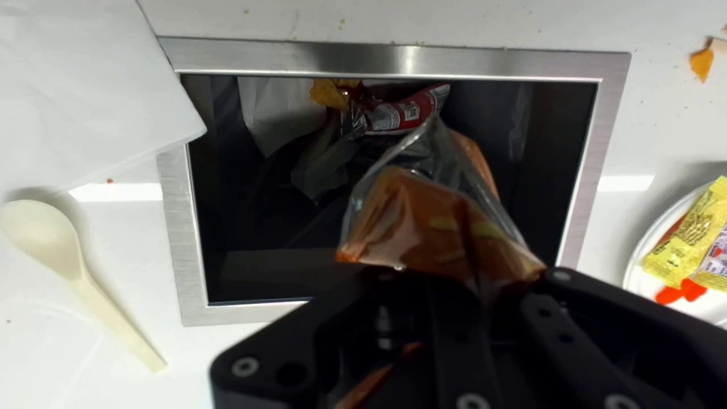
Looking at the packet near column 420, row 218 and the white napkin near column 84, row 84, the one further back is the white napkin.
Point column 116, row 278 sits 267 mm from the camera.
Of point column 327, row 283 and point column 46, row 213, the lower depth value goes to point column 46, row 213.
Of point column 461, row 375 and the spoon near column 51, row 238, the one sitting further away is the spoon near column 51, row 238.
